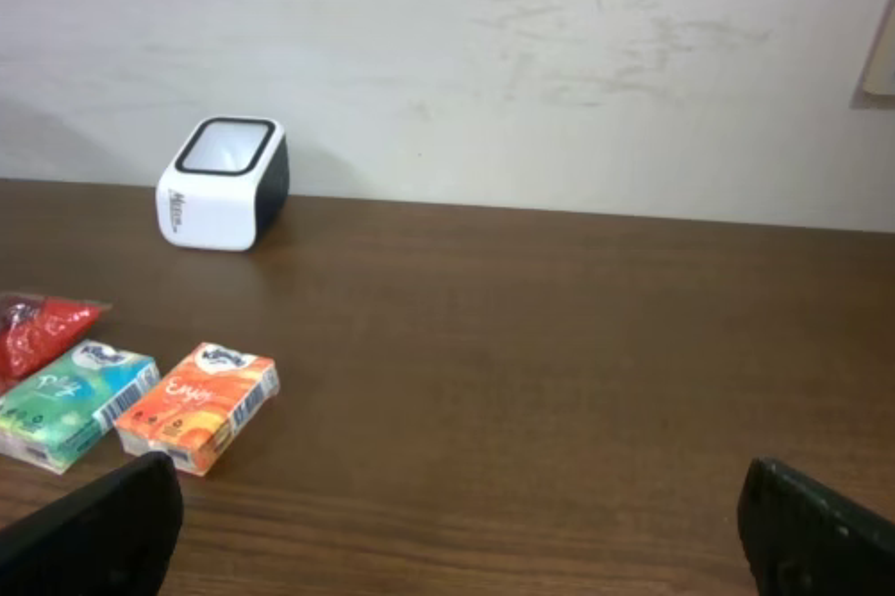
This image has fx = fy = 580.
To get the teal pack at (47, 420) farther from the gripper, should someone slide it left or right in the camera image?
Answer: Left.
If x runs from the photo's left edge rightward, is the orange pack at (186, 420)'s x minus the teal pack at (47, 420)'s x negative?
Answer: No.
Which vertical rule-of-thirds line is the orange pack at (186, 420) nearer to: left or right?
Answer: Left.
